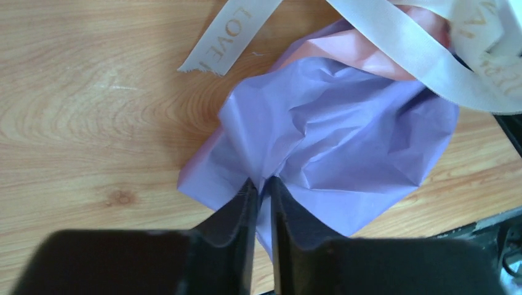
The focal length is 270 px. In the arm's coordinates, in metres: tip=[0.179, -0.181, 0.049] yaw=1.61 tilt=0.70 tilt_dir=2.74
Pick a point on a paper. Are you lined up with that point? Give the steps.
Paper: pixel (334, 127)
Spot straight below the gripper: (242, 159)
Error right in the image ≈ 0.039 m
Error up in the image ≈ 0.029 m
Image right, in the arm's axes = (cos(yaw), sin(yaw)) = (cos(1.61), sin(1.61)) = (-0.039, 0.999)
Image up, in the arm's axes = (-sin(yaw), cos(yaw)) = (-0.999, -0.039)
Move = error right × image right + error up × image up = 0.039 × (-0.039, 0.999) + 0.029 × (-0.999, -0.039) = (-0.030, 0.038) m
Goal = tip + move = (0.179, -0.181) + (-0.030, 0.038) = (0.149, -0.143) m
Distance to move = √((-0.030)² + 0.038²) = 0.048 m
Lined up (within 0.02 m)? 0.048 ≥ 0.02, so no
